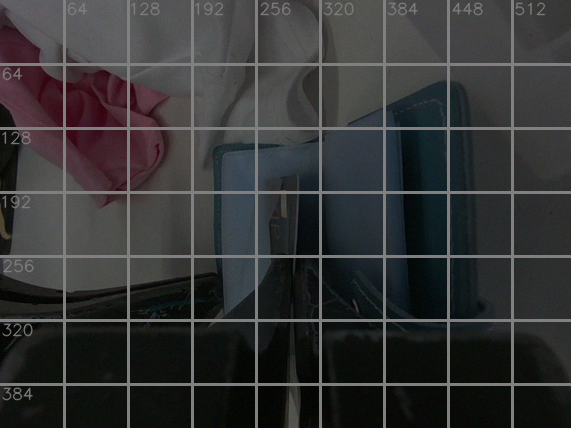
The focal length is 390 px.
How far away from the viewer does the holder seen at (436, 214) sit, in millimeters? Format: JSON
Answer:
{"answer_mm": 102}
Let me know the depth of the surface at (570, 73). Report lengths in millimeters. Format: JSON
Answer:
{"answer_mm": 63}
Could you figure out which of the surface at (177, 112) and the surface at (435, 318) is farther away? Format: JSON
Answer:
{"answer": "surface at (177, 112)"}
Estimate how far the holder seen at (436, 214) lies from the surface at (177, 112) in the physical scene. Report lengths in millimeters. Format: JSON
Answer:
{"answer_mm": 173}
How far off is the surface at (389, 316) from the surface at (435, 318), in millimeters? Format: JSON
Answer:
{"answer_mm": 16}
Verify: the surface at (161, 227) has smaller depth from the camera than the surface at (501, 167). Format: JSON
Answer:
{"answer": false}
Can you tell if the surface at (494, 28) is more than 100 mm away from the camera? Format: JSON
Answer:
{"answer": false}
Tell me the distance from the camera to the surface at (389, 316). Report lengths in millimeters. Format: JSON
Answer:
{"answer_mm": 95}
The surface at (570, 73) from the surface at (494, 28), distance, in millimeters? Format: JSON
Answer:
{"answer_mm": 15}
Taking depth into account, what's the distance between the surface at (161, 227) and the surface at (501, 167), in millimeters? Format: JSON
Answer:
{"answer_mm": 204}
